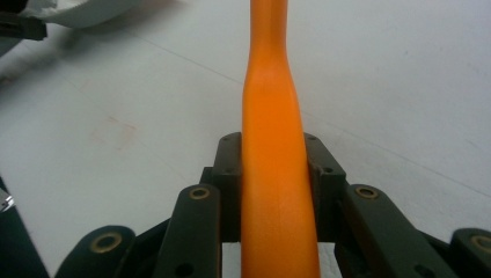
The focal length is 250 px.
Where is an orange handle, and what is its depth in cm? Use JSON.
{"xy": [278, 236], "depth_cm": 7.2}
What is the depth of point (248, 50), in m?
0.238
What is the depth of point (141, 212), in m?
0.181
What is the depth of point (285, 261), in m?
0.068
